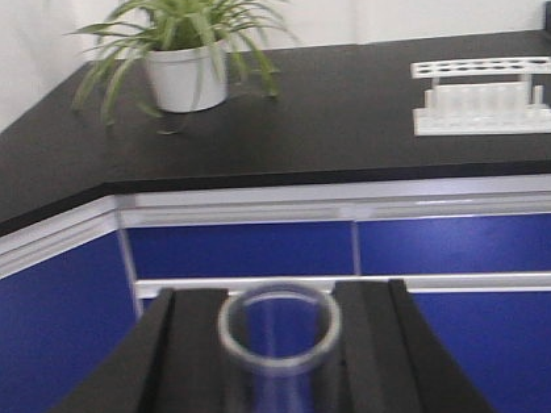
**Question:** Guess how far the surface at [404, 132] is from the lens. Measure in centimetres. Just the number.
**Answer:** 106.8

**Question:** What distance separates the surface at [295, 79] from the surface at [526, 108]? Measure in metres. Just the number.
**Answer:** 0.505

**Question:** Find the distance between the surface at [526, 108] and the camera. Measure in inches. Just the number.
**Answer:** 41.0

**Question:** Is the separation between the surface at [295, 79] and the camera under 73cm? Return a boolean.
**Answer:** False

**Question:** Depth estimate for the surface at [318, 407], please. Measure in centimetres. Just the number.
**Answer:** 8.9

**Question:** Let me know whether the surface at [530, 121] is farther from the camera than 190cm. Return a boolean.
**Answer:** False

